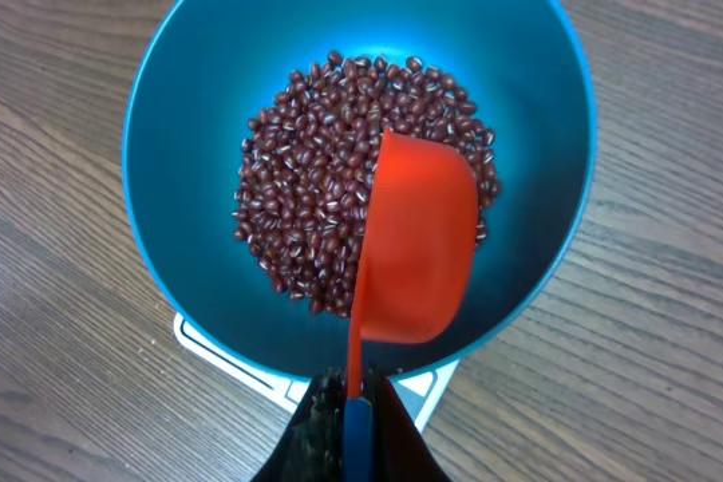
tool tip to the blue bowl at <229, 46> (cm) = 16.1
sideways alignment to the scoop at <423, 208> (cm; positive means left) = -1.5
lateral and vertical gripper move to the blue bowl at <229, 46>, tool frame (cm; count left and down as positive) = [5.9, -6.9]
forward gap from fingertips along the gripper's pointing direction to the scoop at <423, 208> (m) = 0.030
